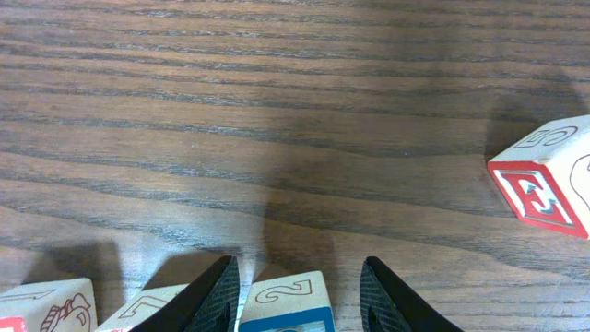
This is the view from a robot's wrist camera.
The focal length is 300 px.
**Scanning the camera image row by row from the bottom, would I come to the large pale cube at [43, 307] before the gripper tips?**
Yes.

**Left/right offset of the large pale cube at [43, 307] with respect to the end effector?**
Left 8.2 cm.

